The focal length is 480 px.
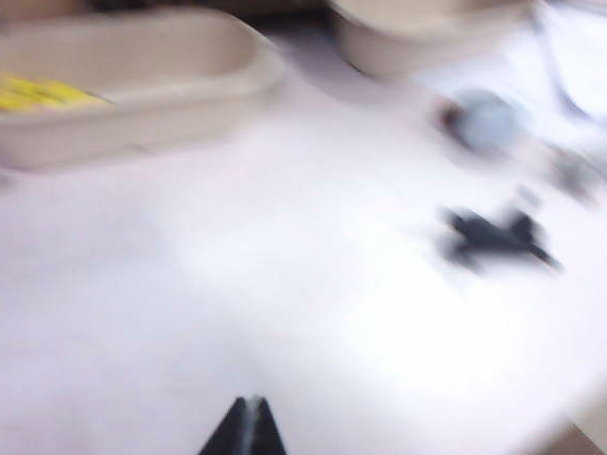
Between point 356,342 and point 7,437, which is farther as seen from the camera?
point 356,342

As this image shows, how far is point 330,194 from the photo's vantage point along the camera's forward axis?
27.9 cm

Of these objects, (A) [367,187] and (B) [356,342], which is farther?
(A) [367,187]

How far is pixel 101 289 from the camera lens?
0.727ft

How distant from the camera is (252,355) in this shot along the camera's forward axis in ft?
0.666

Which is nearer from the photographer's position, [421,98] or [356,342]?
[356,342]

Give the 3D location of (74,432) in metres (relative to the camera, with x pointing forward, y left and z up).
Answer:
(0.177, 0.085, -0.075)

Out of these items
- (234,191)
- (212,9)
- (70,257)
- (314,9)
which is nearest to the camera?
(70,257)

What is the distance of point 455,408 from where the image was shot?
0.632 feet

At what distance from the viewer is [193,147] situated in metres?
0.304

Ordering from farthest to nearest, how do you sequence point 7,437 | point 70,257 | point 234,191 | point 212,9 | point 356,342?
point 212,9
point 234,191
point 70,257
point 356,342
point 7,437

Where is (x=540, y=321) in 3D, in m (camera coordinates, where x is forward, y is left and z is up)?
(0.226, -0.111, -0.044)

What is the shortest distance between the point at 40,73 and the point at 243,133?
5.35 inches

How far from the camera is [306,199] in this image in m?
0.276

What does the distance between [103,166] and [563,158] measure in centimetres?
29.5

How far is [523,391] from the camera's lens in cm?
20.0

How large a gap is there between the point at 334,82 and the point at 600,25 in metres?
0.317

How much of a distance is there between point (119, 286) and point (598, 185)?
288 millimetres

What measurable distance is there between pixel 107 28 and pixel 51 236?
14.9 centimetres

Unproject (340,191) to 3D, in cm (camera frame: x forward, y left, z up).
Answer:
(28.2, -2.2, 2.1)

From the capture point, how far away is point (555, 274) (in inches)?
9.73

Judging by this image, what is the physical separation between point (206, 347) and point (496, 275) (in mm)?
147

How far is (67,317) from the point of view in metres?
0.210
